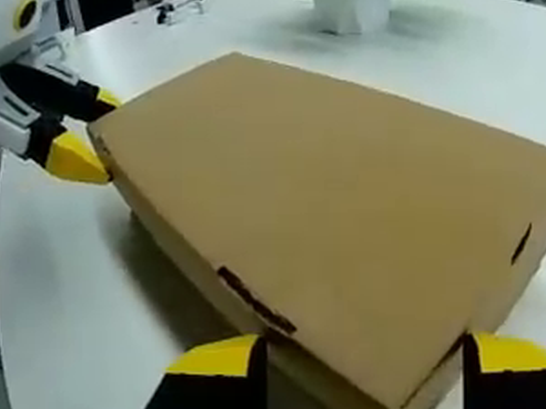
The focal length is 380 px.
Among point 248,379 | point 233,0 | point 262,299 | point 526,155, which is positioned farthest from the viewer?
point 233,0

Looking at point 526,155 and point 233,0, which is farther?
point 233,0

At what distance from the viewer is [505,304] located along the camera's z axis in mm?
121

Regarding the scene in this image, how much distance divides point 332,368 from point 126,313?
19.8cm

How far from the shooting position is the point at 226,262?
13.8cm

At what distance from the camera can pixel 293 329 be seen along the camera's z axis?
0.368 ft

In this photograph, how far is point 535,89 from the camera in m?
0.379

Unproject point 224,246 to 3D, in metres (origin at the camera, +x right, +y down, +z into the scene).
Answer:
(-0.019, 0.016, 0.145)

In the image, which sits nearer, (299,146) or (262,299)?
(262,299)

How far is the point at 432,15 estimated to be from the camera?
26.86 inches

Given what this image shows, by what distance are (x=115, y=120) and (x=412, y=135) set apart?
21.0cm

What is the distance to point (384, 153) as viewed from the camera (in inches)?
6.67

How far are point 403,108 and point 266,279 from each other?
0.420 feet

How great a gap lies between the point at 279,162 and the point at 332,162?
0.026 meters

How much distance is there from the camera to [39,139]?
8.53 inches

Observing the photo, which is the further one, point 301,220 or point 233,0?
point 233,0

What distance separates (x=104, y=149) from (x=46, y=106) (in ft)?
0.349

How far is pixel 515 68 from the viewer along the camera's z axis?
1.420 feet

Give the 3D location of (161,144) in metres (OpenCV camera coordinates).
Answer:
(-0.068, -0.034, 0.222)

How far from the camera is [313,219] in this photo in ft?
0.479

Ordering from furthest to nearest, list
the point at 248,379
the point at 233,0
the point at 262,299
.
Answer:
the point at 233,0 → the point at 262,299 → the point at 248,379

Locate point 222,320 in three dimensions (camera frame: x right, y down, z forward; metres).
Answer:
(-0.034, 0.073, 0.234)

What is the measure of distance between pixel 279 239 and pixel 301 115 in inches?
3.83
